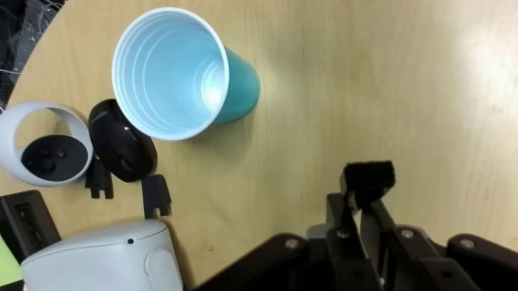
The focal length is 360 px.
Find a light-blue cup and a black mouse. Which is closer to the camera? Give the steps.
Light-blue cup: pixel (186, 85), depth ≈ 34.7 cm
Black mouse: pixel (123, 145), depth ≈ 39.0 cm
Compare the depths: 34.7 < 39.0
Closer: light-blue cup
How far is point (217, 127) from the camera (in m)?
0.396
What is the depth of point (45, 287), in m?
0.371
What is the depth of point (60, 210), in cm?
45.7
